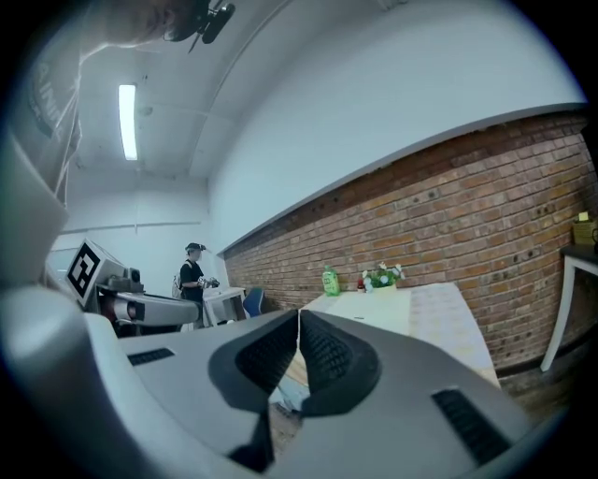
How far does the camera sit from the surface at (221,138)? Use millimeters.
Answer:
1810 millimeters.
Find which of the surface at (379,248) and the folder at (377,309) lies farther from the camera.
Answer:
The surface at (379,248).
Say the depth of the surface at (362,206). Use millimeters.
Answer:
797 millimeters.
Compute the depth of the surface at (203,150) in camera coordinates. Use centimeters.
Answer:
188.2 centimeters.
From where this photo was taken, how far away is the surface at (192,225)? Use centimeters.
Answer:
237.5 centimeters.
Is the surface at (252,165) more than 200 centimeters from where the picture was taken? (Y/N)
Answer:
N.
